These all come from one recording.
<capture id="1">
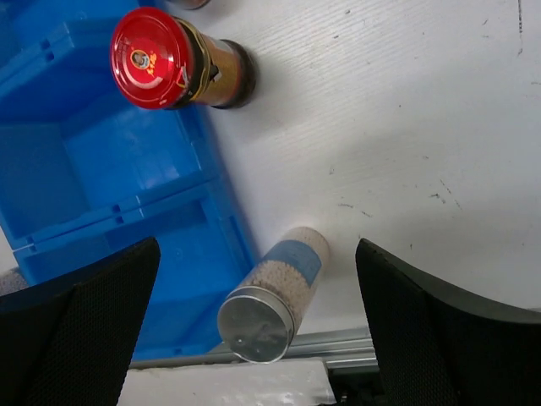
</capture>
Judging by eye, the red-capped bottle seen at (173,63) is 21.8 centimetres from the camera.
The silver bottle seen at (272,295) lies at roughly 23.7 centimetres from the camera.
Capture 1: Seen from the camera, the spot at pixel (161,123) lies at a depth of 38.7 centimetres.
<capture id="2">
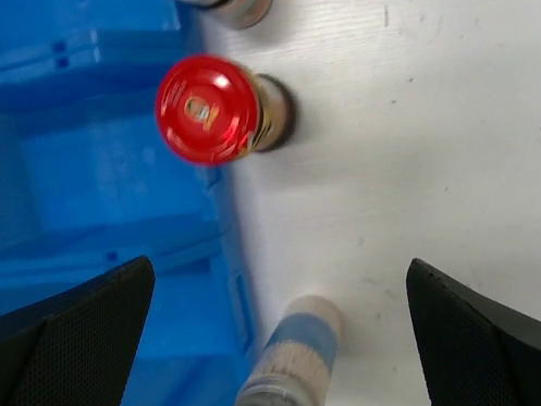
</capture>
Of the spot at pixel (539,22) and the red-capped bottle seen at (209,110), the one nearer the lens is the red-capped bottle seen at (209,110).
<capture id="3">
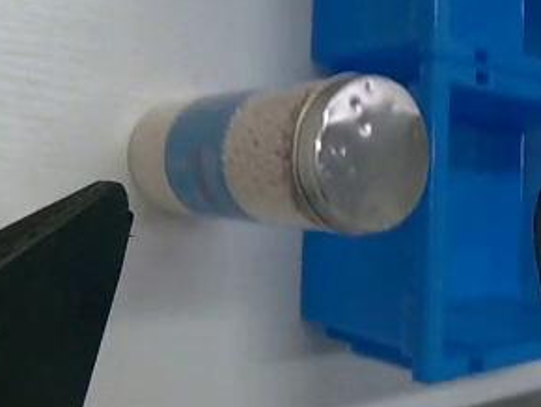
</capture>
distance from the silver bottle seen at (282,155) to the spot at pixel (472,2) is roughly 31.3 centimetres
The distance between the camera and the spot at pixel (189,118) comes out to 33.1 centimetres.
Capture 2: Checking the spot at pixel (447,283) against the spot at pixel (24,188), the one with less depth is the spot at pixel (447,283).
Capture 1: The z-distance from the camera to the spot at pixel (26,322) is 6.9 centimetres.
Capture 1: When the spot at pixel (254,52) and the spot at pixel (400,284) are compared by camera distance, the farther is the spot at pixel (254,52).
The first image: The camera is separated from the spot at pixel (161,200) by 30.2 centimetres.
